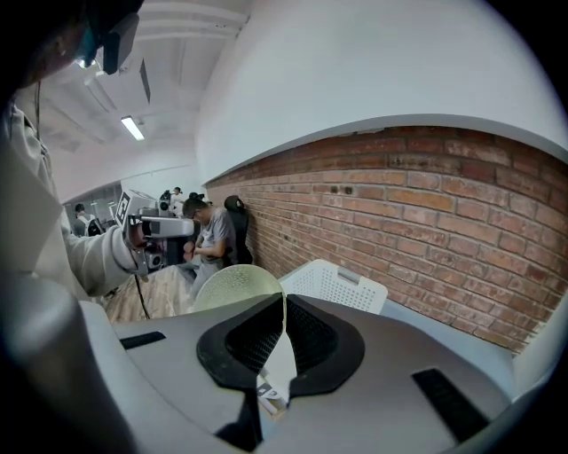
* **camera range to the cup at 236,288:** 4.8 in
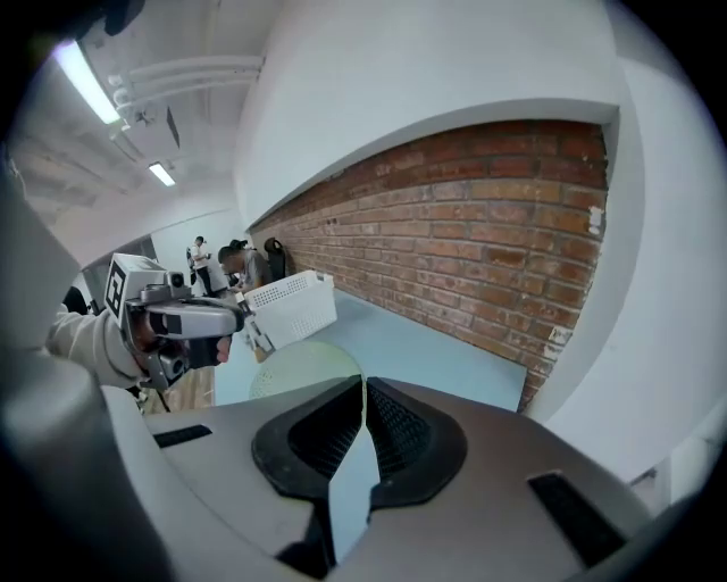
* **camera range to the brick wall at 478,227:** 16.4 in
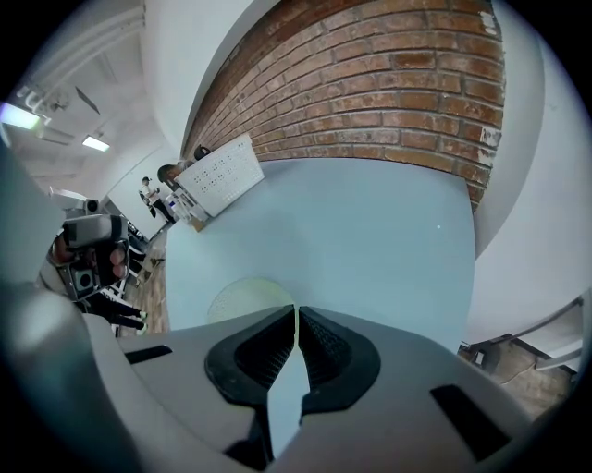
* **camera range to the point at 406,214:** 9.7 in
